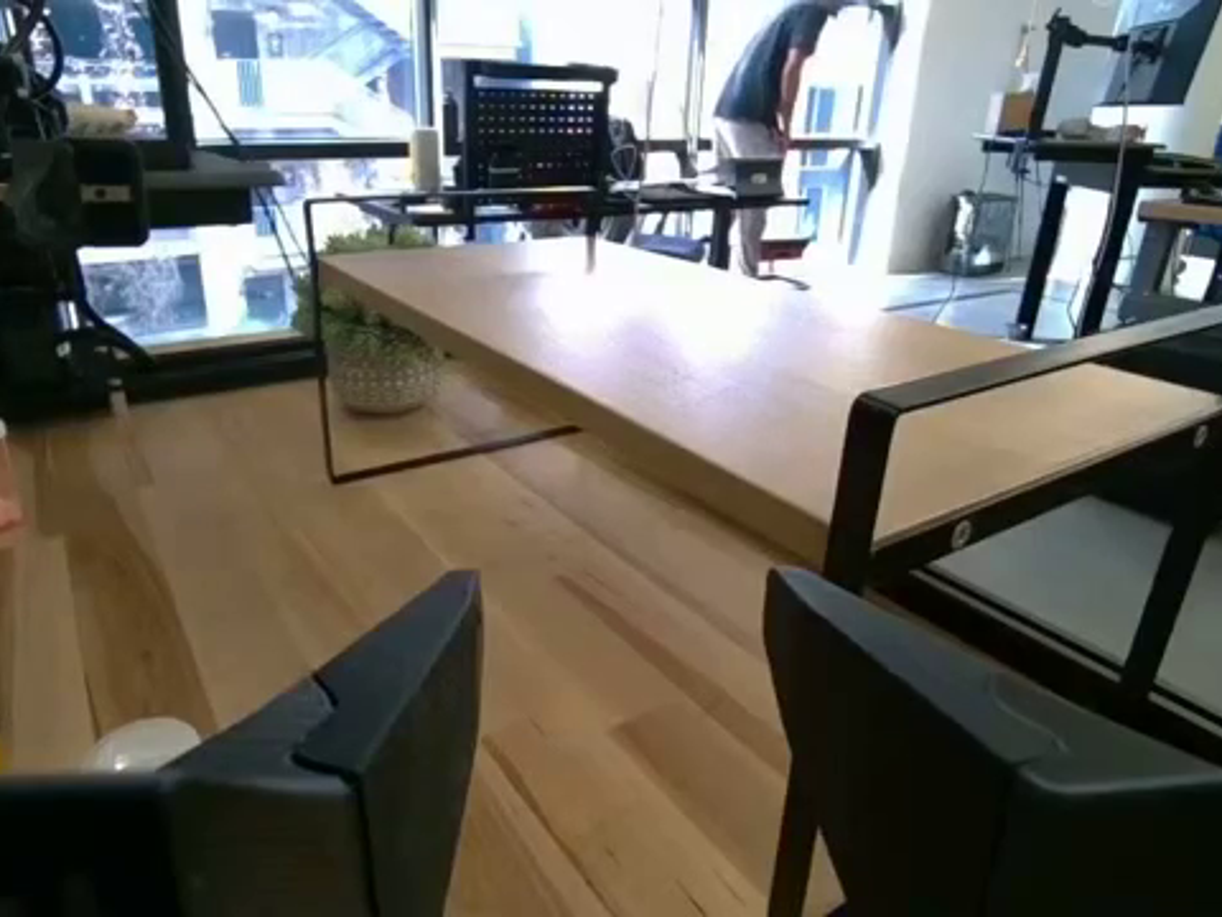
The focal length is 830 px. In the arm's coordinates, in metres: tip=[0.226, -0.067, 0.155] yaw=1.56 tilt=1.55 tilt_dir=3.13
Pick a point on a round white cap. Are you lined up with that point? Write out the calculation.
Round white cap: at (143, 742)
Spot straight below the gripper: below the picture
Offset right in the picture ≈ -0.132 m
Offset up in the picture ≈ 0.101 m
Picture right, in the arm's axes = (cos(yaw), sin(yaw)) = (cos(1.56), sin(1.56)) = (0.011, 1.000)
Picture up, in the arm's axes = (-sin(yaw), cos(yaw)) = (-1.000, 0.011)
Move = offset right * picture right + offset up * picture up = -0.132 * (0.011, 1.000) + 0.101 * (-1.000, 0.011) = (-0.102, -0.131) m
Target = tip + move = (0.226, -0.067) + (-0.102, -0.131) = (0.124, -0.198) m
Length of the move = sqrt((-0.102)^2 + (-0.131)^2) = 0.166 m
Lined up (within 0.02 m)? 0.166 >= 0.02, so no
